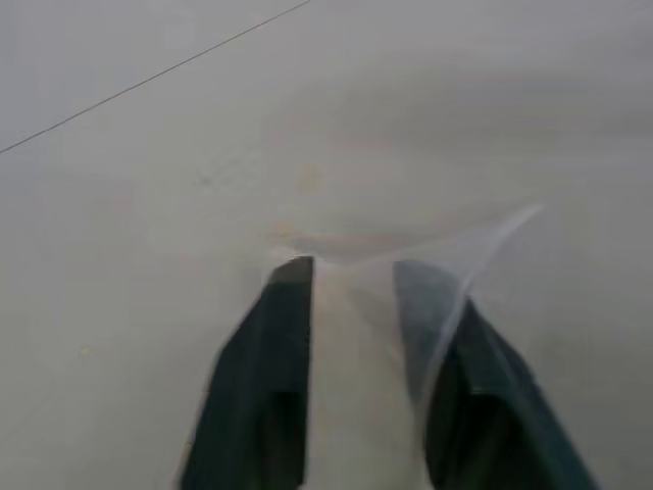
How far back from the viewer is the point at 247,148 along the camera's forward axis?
17.2cm

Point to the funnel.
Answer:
(448, 270)

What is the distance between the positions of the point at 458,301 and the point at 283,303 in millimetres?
32

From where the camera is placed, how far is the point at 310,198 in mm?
150

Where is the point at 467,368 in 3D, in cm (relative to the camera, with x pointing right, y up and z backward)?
(2.2, -1.9, -6.4)

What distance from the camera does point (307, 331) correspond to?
6.9cm

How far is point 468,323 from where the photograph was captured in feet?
0.236

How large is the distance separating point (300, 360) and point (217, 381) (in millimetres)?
13

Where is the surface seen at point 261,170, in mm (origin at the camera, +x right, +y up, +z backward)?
(-26, 31, -163)

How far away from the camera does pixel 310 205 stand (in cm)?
14.7

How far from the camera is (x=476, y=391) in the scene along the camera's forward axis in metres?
0.061

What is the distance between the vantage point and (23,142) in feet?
0.637

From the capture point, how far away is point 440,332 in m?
0.070

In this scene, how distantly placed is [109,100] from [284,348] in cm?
19.9
